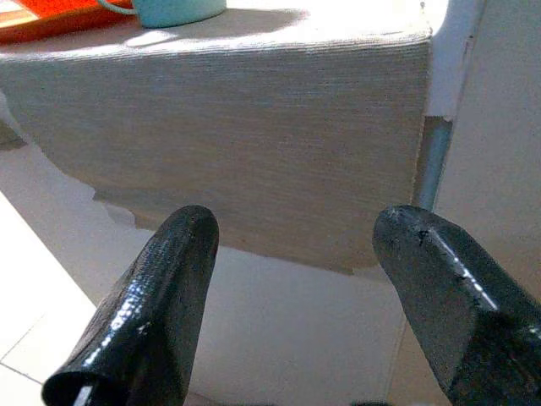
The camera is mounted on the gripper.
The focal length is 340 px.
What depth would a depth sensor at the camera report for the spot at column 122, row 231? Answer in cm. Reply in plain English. 39.9 cm or so.
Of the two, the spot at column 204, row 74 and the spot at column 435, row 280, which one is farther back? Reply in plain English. The spot at column 204, row 74, I'd say.
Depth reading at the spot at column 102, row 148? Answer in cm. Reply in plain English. Looks like 28.9 cm.
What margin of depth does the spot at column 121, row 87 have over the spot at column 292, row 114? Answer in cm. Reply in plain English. The spot at column 121, row 87 sits 3.9 cm further back.
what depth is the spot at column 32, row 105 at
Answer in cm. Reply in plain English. Around 28.5 cm.
